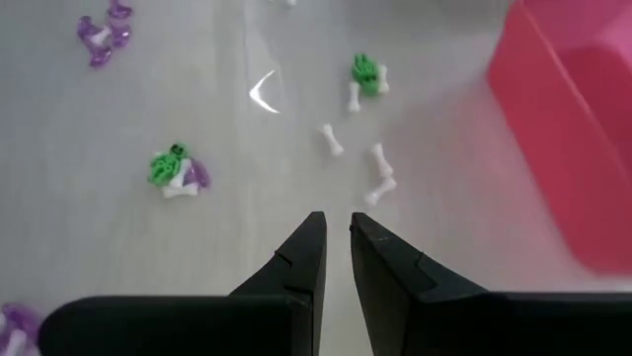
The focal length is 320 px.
Seen from the wrist camera, if a straight sideways move brings the gripper against the white bone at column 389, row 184, which side of the white bone, right or left, stays untouched?
Answer:
right
Measuring in pixels up from the bottom edge of the photo, is the green skull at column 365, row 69 at a greater height than the white bone?
Answer:
yes
Someone who gets it wrong says the white bone is on which side of the gripper in the camera view, right or left?
Answer:
left
